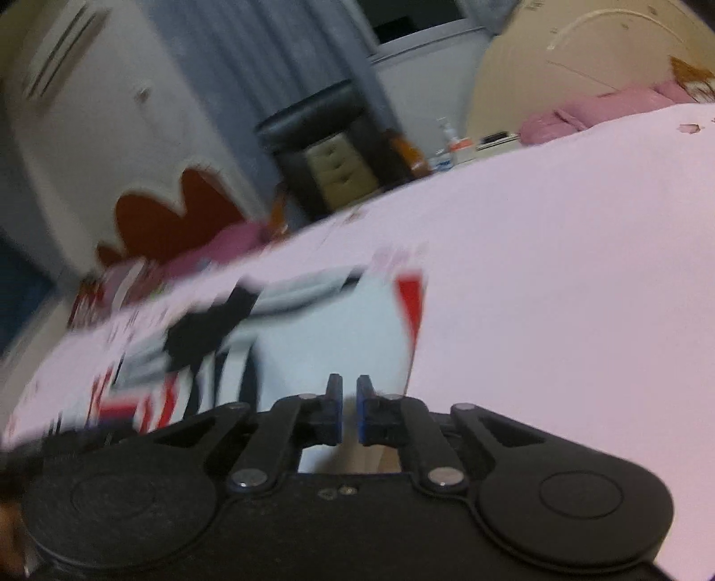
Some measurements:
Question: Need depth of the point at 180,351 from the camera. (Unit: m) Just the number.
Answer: 0.352

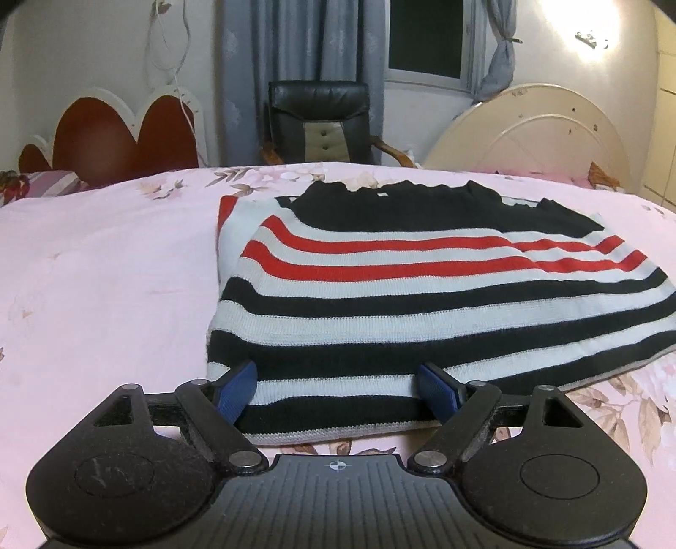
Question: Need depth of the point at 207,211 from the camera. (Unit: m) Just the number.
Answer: 0.307

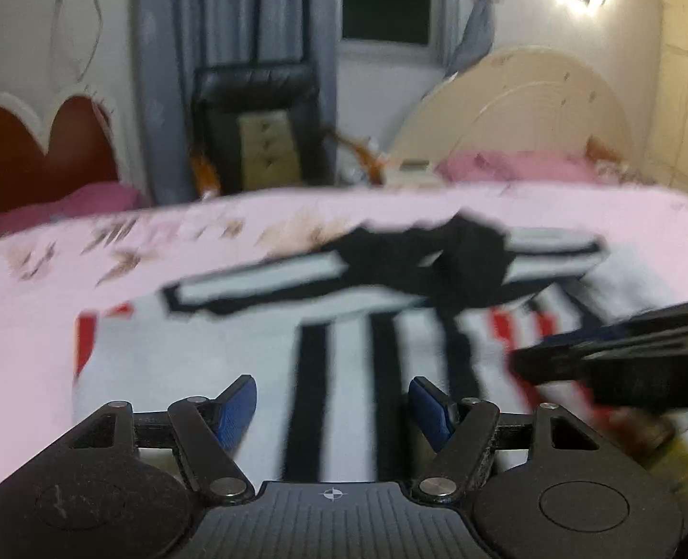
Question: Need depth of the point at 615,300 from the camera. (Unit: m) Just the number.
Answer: 0.225

